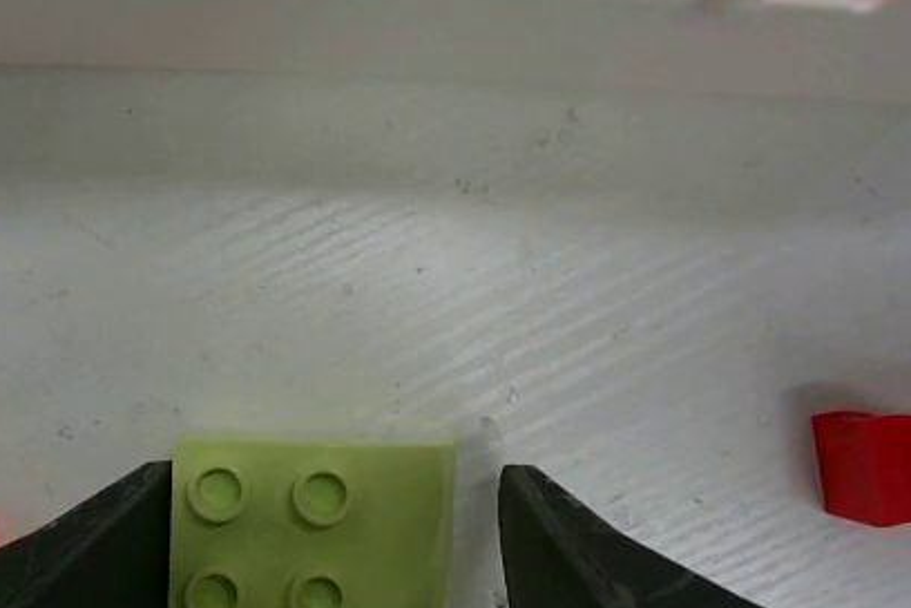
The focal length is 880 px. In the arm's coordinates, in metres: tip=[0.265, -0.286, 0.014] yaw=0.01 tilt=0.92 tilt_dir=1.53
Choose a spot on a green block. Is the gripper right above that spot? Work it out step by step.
Green block: pixel (304, 542)
Spot straight below the gripper: (352, 483)
Gap right in the picture ≈ -0.008 m
Gap up in the picture ≈ -0.008 m
Picture right, in the arm's axes = (cos(yaw), sin(yaw)) = (cos(0.01), sin(0.01)) = (1.000, 0.010)
Picture up, in the arm's axes = (-sin(yaw), cos(yaw)) = (-0.010, 1.000)
Move = gap right · picture right + gap up · picture up = -0.008 · (1.000, 0.010) + (-0.008) · (-0.010, 1.000) = (-0.008, -0.008) m
Goal = tip + move = (0.265, -0.286) + (-0.008, -0.008) = (0.257, -0.294) m
Distance to move = √((-0.008)² + (-0.008)²) = 0.011 m
Lined up (within 0.02 m)? 0.011 < 0.02, so yes
